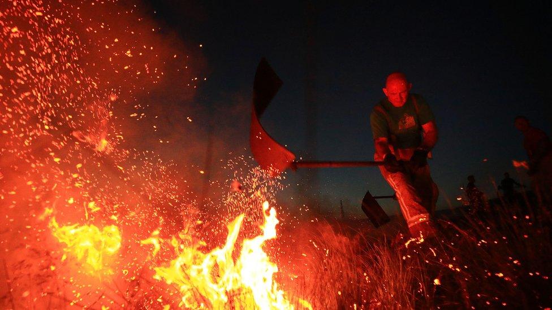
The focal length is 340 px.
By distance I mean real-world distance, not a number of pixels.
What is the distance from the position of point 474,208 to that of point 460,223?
3.99 feet

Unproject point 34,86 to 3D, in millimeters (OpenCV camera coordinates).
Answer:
(-3339, -947, 4664)

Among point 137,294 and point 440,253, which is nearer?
point 440,253

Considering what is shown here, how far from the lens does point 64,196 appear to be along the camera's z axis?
4648mm

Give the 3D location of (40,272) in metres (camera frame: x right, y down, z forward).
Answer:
(-2.71, 1.35, 3.88)

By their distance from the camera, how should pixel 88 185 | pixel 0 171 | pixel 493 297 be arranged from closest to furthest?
pixel 493 297, pixel 0 171, pixel 88 185

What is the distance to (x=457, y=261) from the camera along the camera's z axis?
2.53 metres

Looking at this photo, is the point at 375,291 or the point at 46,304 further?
the point at 46,304

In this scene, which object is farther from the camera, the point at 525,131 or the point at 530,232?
the point at 525,131

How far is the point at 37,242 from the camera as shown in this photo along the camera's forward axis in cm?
415

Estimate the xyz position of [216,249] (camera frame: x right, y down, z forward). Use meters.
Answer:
(-0.65, 1.03, 3.69)

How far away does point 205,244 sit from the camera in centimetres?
454

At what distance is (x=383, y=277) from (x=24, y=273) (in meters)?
3.93

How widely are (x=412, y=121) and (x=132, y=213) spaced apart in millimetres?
4415

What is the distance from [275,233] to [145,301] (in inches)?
62.5

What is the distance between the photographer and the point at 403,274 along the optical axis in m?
2.83

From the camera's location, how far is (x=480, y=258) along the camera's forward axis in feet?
7.77

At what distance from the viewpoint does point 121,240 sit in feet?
15.4

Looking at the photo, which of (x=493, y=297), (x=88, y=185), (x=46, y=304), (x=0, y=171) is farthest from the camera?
(x=88, y=185)

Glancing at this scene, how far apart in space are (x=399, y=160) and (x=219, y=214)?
4115 millimetres

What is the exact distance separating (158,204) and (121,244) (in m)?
1.57

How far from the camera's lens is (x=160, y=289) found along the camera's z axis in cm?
411

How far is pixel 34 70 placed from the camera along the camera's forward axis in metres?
4.62
